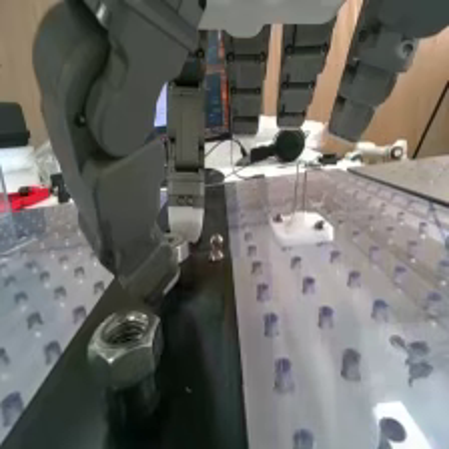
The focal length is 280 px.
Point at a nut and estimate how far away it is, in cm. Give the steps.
Position in the image: (125, 349)
Edge pixels: (89, 349), (161, 349)
Apparent size = 161 - 89 = 72 px
Real size ≈ 2.0 cm
Distance = focal length * real size / apparent size = 280 * 2.0 / 72 = 7.8 cm
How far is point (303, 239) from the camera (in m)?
0.19
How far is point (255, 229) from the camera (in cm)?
22.5
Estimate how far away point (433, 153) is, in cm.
263.9
